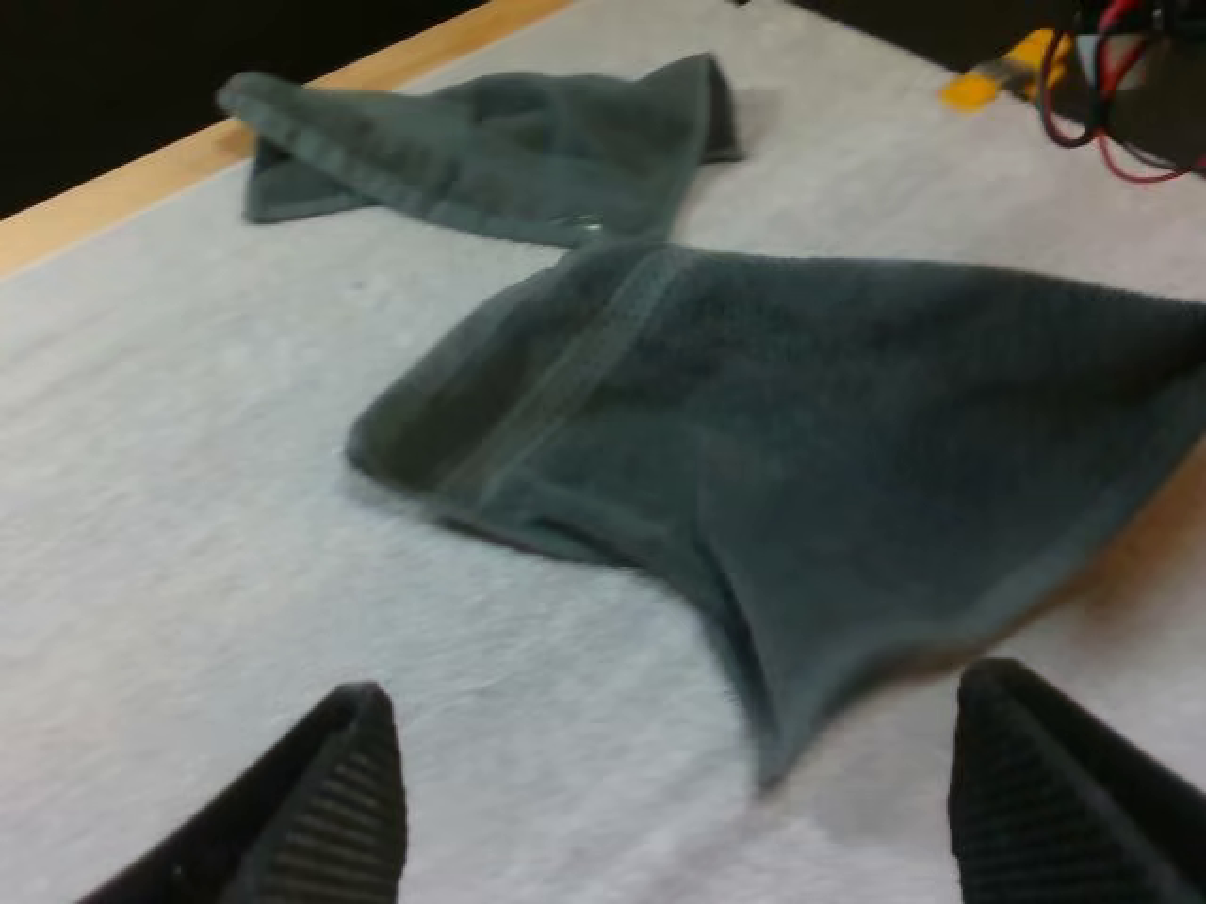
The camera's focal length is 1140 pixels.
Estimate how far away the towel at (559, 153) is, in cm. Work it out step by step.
Actual span ≈ 28.6 cm
Opposite edges: (254, 166), (738, 146)
Apparent span = √((738 − 254)² + (166 − 146)²) = 484 px
Distance = focal length × actual span / apparent span = 1140 × 28.6 / 484 = 67.4 cm
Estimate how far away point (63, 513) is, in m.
0.518
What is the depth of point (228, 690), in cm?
45.5
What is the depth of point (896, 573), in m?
0.478
